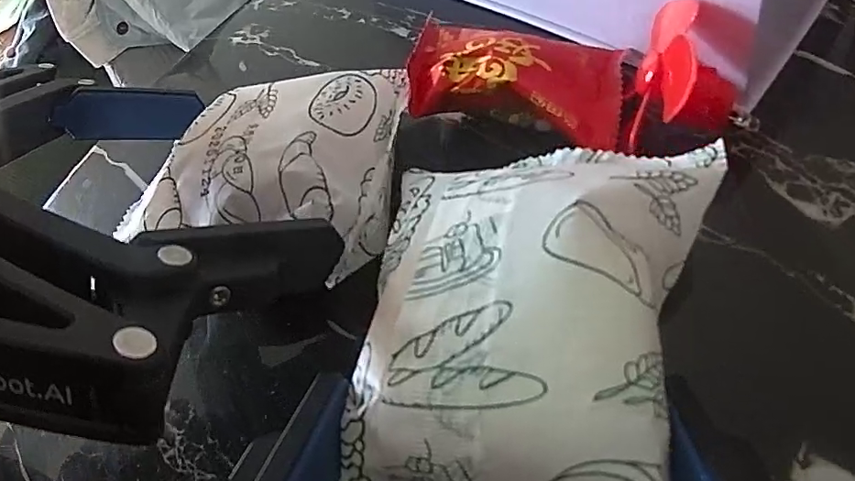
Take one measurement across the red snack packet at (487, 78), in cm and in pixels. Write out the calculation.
Physical size ≈ 6.8 cm
Edges: (407, 65), (621, 102)
Apparent size = √((621 - 407)² + (102 - 65)²) = 217 px
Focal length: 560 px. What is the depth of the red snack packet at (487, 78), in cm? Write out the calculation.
Depth = focal length × physical size / apparent size = 560 × 6.8 / 217 = 17.5 cm
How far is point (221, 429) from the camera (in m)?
0.15
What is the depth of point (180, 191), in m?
0.15
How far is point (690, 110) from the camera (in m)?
0.15
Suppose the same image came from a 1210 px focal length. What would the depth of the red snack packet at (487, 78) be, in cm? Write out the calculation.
Depth = focal length × physical size / apparent size = 1210 × 6.8 / 217 = 37.9 cm
